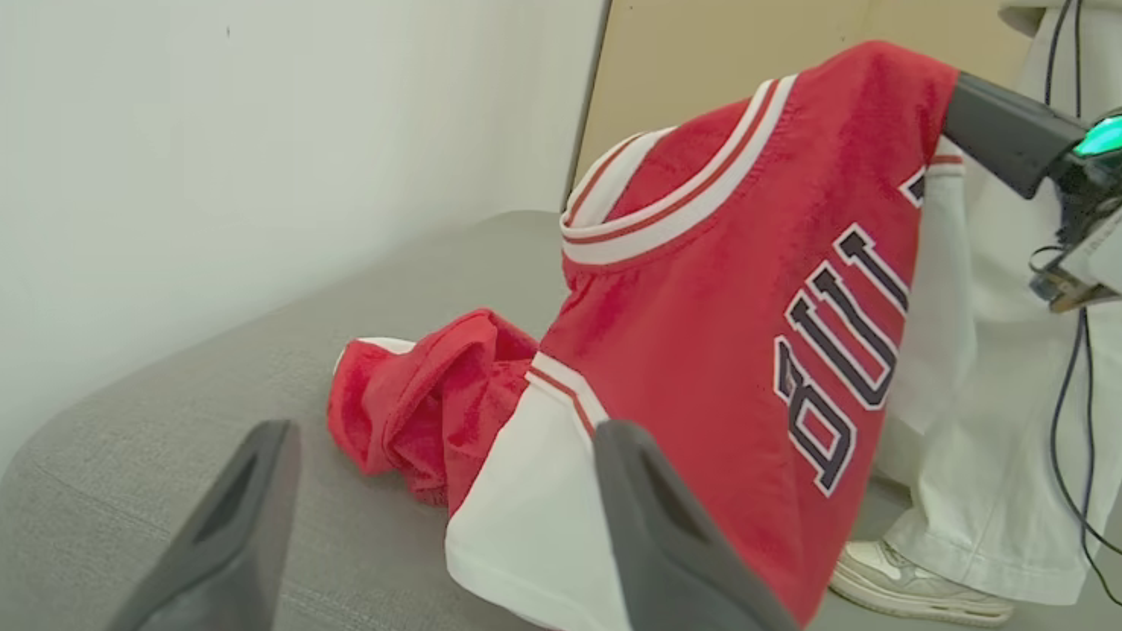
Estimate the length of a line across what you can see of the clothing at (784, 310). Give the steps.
Actual span ≈ 26.6 cm
Endpoints: (459, 583), (960, 163)
Span in pixels = √((960 − 459)² + (583 − 163)²) = 654 px
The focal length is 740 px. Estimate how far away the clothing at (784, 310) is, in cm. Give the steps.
Distance = focal length × actual span ÷ span in pixels = 740 × 26.6 ÷ 654 = 30.1 cm
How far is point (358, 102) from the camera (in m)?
0.921
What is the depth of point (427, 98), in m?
1.075
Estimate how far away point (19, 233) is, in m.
0.567
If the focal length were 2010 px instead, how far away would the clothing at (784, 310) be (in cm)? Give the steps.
Distance = focal length × actual span ÷ span in pixels = 2010 × 26.6 ÷ 654 = 81.8 cm
